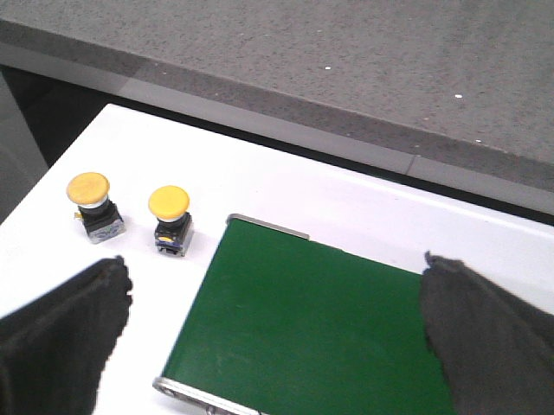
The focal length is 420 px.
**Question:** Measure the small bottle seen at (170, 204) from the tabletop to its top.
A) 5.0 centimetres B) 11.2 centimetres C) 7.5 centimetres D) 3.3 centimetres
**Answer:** C

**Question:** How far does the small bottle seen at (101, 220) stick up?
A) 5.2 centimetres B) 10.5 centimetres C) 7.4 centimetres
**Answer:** C

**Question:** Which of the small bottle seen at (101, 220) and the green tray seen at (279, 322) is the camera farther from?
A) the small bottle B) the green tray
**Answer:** A

